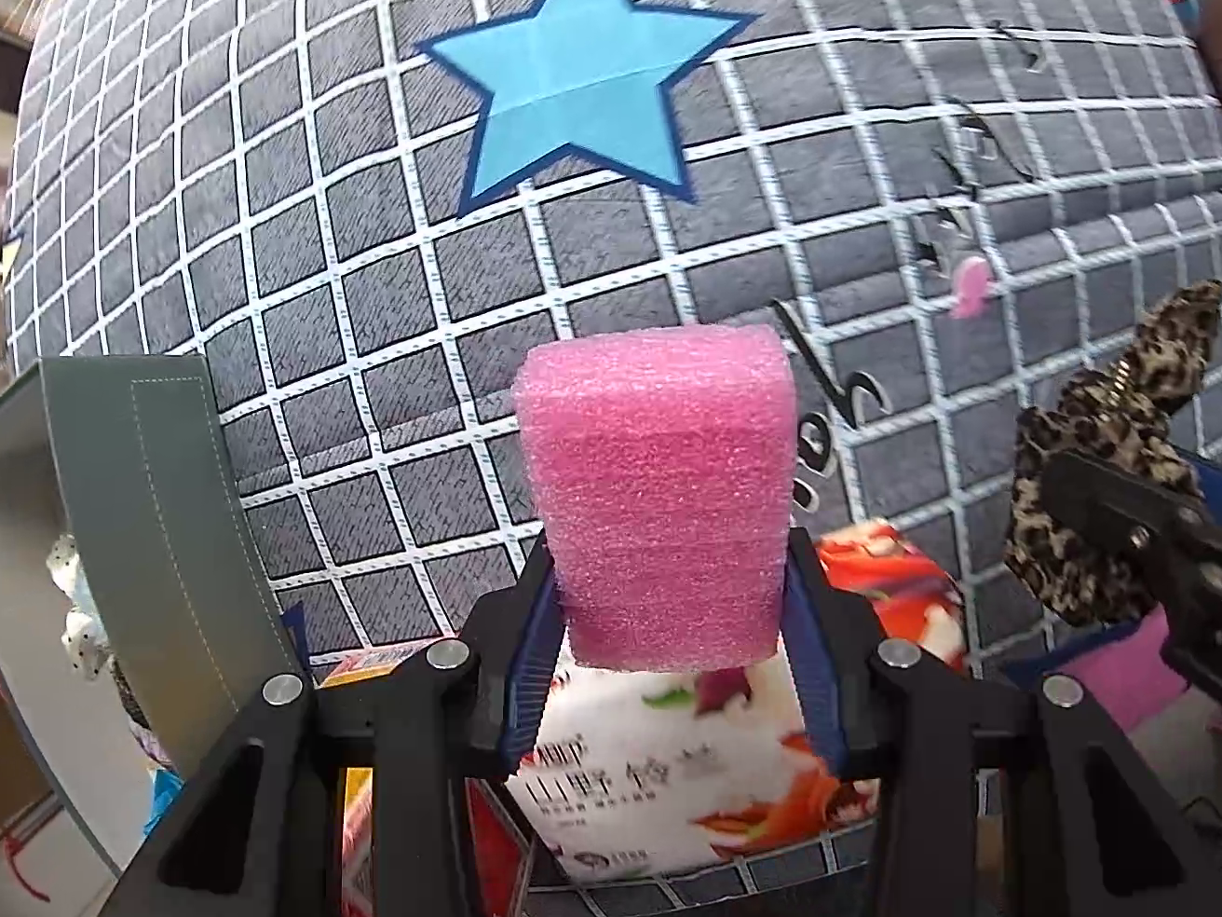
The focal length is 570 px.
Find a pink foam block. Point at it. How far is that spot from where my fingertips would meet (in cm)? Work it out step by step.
Where the fingertips would meet: at (670, 550), depth ≈ 13.1 cm
Pink foam block: at (657, 440), depth ≈ 8.4 cm
Forward = object depth - fingertip depth = 8.4 - 13.1 = -4.7 cm
Right of the fingertips ≈ -0.2 cm
Down from the fingertips ≈ -2.9 cm
Straight-line distance = sqrt(forward^2 + right^2 + down^2) = sqrt((-4.7)^2 + (-0.2)^2 + (-2.9)^2) = 5.5 cm
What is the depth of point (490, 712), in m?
0.068
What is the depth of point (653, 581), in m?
0.097
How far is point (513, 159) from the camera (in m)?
0.204
